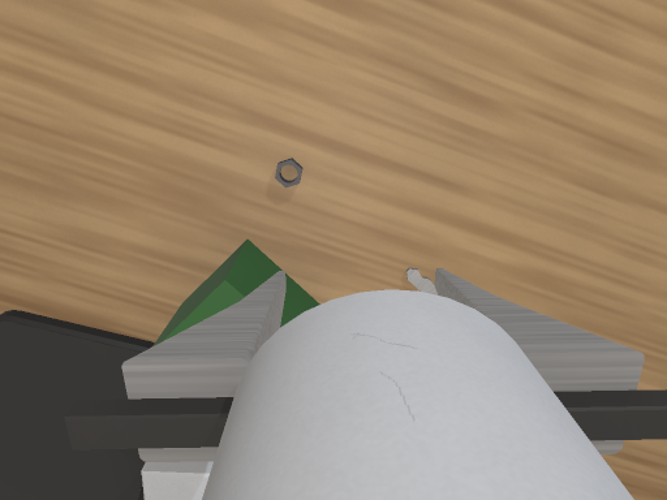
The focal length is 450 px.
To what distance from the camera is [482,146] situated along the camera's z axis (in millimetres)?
173

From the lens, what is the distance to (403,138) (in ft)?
0.563

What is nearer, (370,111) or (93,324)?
(370,111)

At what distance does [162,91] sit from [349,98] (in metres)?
0.069

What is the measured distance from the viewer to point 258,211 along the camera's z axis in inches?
7.12

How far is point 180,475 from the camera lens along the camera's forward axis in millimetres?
161

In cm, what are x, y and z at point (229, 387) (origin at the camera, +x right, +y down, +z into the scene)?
(-2.1, 2.8, 9.2)

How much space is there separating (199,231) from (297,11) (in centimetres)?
9.1

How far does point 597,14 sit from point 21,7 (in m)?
0.202

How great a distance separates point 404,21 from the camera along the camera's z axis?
158mm

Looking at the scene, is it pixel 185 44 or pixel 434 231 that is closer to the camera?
pixel 185 44

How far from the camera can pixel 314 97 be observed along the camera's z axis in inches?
6.54

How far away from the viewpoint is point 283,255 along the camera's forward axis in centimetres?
18.7

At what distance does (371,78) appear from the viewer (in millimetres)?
164

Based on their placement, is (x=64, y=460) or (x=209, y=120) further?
(x=64, y=460)

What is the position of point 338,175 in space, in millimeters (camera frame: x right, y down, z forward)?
(2, -30, 176)

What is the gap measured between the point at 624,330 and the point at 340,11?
181 mm
